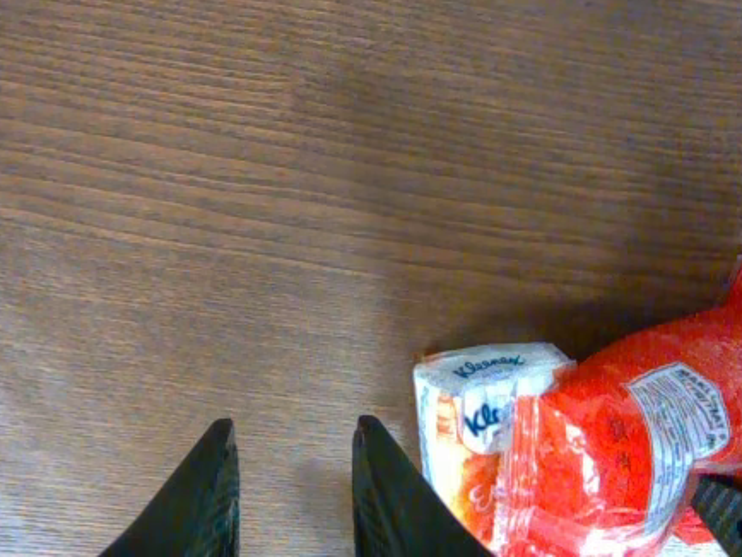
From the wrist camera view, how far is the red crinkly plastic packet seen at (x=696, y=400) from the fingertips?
Close to 5.6 inches.
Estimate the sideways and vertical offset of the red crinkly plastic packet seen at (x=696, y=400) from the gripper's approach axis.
Shift 4.8 inches to the right and 1.7 inches down.
